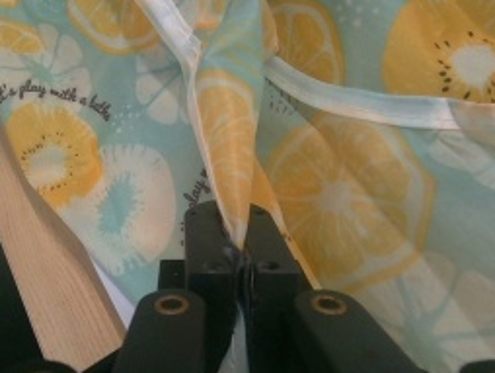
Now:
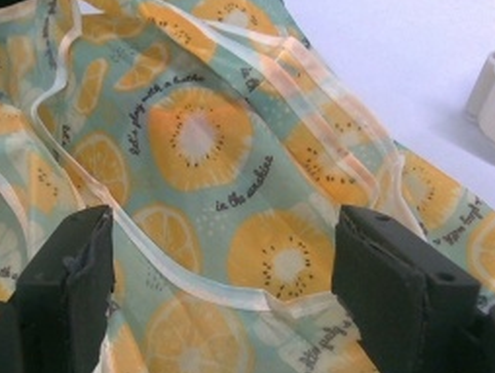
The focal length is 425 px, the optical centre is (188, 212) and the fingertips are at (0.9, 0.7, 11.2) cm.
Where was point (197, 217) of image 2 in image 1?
[338, 4]
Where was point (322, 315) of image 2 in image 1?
out of view
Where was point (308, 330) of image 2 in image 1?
out of view
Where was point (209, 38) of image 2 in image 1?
out of view
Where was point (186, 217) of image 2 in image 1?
[322, 9]
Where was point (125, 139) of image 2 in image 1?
out of view
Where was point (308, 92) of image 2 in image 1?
out of view
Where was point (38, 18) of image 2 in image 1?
out of view
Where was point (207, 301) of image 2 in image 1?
[357, 119]
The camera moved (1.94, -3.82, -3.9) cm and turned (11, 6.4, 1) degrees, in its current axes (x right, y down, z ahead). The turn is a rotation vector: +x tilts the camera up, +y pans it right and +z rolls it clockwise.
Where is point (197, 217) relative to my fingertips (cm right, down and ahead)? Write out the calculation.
Same point in image 1: (338, 4)
Lens distortion: small
With the camera's turn undone = (338, 4) rotated by (-11, -6.4, -1) degrees = (275, 100)
Disparity in y = 100 - 217 = -117 px
Pixels from centre = 100 - 212 = -112 px
Depth = (focal length · move down - pixels from centre · move ahead) / disparity = (425 · (-3.82) - (-112) · (-3.9)) / (-117) = (-1623.5 - 436.8) / (-117) = -2060.3 / (-117) = 17.6 cm
Right of the camera = (x - centre x) · depth / focal length = (197 - 188) · 17.6 / 425 = 0.4 cm
Down from the camera = (y - centre y) · depth / focal length = (217 - 212) · 17.6 / 425 = 0.2 cm
From the fingertips = (right, down, depth) - fingertips = (0.4, 0.2, 17.6) - (0.9, 0.7, 11.2) = (-0.5, -0.5, 6.4) cm
If I closed now, would that point be between the fingertips? no
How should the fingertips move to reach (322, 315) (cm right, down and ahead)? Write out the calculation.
Same point in image 1: out of view, so can't triangulate
Depth ≈ 14.8 cm
Right of the camera = (x - centre x) · depth / focal length = (322 - 188) · 14.8 / 425 = 4.7 cm
Down from the camera = (y - centre y) · depth / focal length = (315 - 212) · 14.8 / 425 = 3.6 cm
From the fingertips = (right, down, depth) - fingertips = (4.7, 3.6, 14.8) - (0.9, 0.7, 11.2) = (3.8, 2.9, 3.6) cm
If I closed now, would that point be between the fingertips? no
